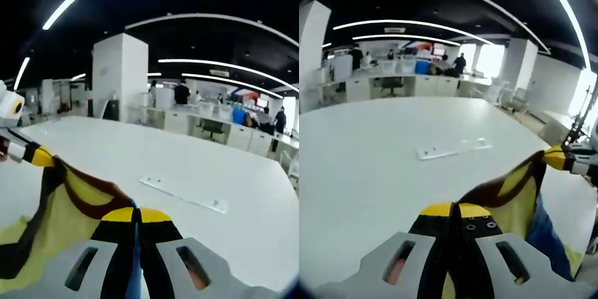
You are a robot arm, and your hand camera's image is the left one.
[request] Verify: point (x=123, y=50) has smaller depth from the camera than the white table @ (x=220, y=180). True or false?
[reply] false
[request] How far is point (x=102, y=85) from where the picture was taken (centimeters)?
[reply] Maybe 281.2 centimeters.
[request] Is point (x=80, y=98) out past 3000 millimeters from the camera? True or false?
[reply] true
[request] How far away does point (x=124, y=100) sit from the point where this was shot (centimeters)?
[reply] Roughly 273.5 centimeters from the viewpoint.
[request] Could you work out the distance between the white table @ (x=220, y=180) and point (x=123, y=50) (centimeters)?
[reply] Looks like 303.4 centimeters.
